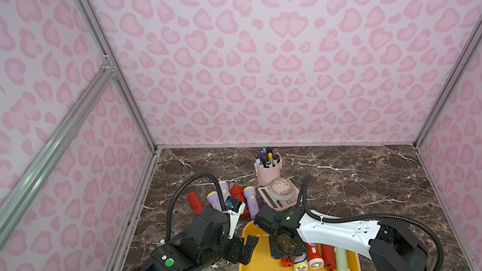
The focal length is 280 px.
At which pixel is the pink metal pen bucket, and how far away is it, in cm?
(267, 177), 107.4 cm
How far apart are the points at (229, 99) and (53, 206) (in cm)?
65.6
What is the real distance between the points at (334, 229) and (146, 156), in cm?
97.6
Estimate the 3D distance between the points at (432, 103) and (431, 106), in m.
0.015
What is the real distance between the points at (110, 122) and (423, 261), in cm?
102.1
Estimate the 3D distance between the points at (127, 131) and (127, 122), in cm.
3.3
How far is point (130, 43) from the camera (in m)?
0.921
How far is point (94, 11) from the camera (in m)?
0.841
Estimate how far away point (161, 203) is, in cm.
104.8
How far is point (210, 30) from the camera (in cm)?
90.1
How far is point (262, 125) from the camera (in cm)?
119.0
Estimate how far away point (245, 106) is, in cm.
111.8
